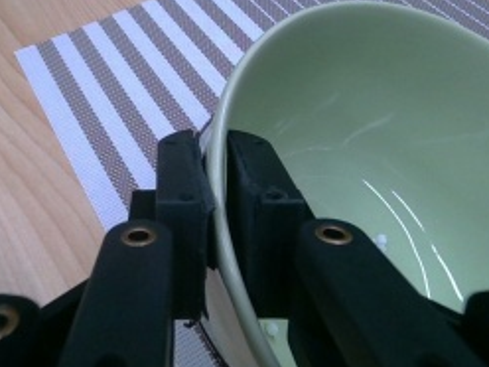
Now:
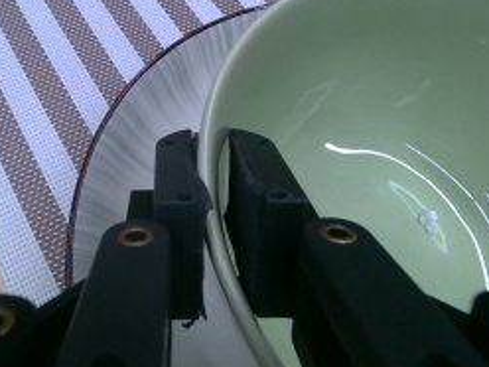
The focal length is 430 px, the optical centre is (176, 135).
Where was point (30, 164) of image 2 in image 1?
[132, 186]
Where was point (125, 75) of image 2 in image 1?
[193, 122]
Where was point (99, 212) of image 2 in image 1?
hidden
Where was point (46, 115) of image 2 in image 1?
[140, 152]
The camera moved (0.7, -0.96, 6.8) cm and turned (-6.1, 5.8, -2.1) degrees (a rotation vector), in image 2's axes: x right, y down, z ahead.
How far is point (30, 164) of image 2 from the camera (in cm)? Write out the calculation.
In image 1: (132, 186)
Lens distortion: small
With the camera's turn undone = (132, 186) rotated by (6.1, -5.8, 2.1) degrees = (87, 138)
Shift in x = 87 - 30 = 57 px
Pixels from centre = 87 - 176 = -89 px
Depth = (focal length × move right - pixels from centre × move ahead) / shift = (430 × 0.7 - (-89) × 6.8) / 57 = (301 - (-605.2)) / 57 = 906.2 / 57 = 15.9 cm
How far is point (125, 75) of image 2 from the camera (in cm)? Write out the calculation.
In image 1: (193, 122)
Lens distortion: small
With the camera's turn undone = (193, 122) rotated by (6.1, -5.8, 2.1) degrees = (151, 76)
Shift in x = 151 - 125 = 26 px
Pixels from centre = 151 - 176 = -25 px
Depth = (focal length × move right - pixels from centre × move ahead) / shift = (430 × 0.7 - (-25) × 6.8) / 26 = (301 - (-170)) / 26 = 471 / 26 = 18.1 cm
